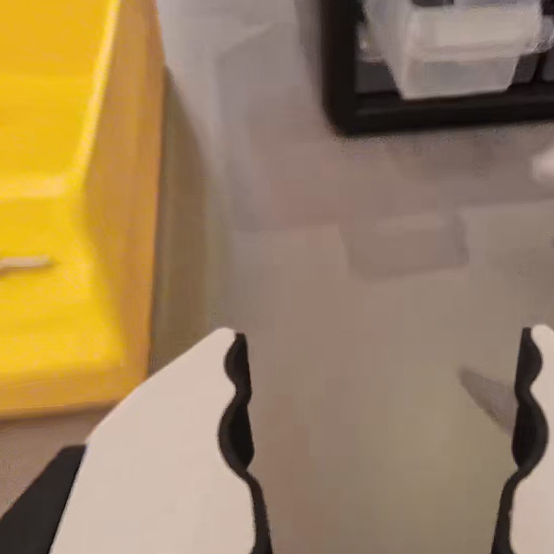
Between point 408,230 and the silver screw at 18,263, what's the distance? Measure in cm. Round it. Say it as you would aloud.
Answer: eighteen centimetres
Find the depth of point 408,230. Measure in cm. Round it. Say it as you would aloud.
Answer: twenty-nine centimetres
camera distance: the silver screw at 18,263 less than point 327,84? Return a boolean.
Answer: true
